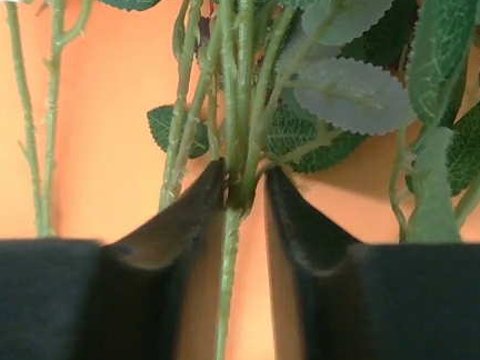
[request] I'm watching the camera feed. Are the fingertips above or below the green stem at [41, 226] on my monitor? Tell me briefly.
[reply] In the shot, the fingertips are above the green stem at [41, 226].
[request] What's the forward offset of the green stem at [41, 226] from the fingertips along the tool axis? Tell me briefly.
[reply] About 0.013 m.
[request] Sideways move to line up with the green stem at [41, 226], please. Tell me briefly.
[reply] Around 0.100 m to the left.
